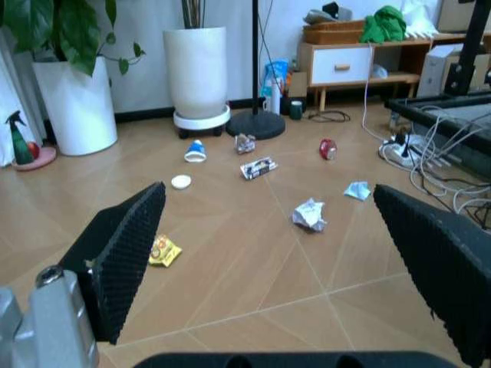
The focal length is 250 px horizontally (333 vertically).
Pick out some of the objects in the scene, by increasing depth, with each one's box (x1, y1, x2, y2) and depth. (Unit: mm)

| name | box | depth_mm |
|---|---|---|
| yellow snack wrapper | [149, 235, 182, 268] | 841 |
| crumpled plastic wrapper | [292, 198, 328, 232] | 900 |
| light blue crumpled wrapper | [344, 182, 371, 202] | 1072 |
| white round lid | [171, 175, 192, 190] | 1173 |
| red soda can | [319, 139, 338, 160] | 1326 |
| blue and white cup | [184, 140, 206, 163] | 1372 |
| white plant pot | [34, 57, 117, 156] | 1396 |
| crumpled plastic wrapper | [235, 133, 255, 154] | 1418 |
| white plant pot | [163, 28, 227, 119] | 1442 |
| green cloth | [360, 5, 407, 43] | 1862 |

